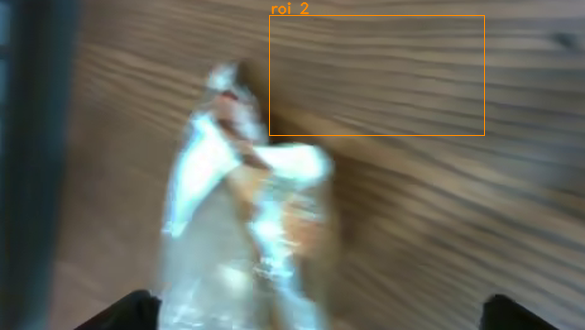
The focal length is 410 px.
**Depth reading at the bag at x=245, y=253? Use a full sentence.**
The camera depth at the bag at x=245, y=253 is 156 millimetres.

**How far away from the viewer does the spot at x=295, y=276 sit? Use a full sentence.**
Measured from the camera, the spot at x=295, y=276 is 149 millimetres away.

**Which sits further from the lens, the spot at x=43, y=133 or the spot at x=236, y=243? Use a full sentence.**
Checking the spot at x=236, y=243 against the spot at x=43, y=133, the farther from the camera turns out to be the spot at x=43, y=133.

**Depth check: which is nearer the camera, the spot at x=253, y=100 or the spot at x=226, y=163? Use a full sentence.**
Of the spot at x=253, y=100 and the spot at x=226, y=163, the camera is closer to the spot at x=226, y=163.

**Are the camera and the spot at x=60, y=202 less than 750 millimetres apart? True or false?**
true

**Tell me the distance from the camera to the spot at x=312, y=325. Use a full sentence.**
The picture puts the spot at x=312, y=325 at a depth of 148 millimetres.

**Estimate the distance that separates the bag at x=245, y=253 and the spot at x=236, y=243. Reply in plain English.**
Straight-line distance, the bag at x=245, y=253 to the spot at x=236, y=243: 5 millimetres.

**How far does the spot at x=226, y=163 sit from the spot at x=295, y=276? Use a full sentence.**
In the real scene, the spot at x=295, y=276 and the spot at x=226, y=163 are separated by 51 millimetres, point to point.

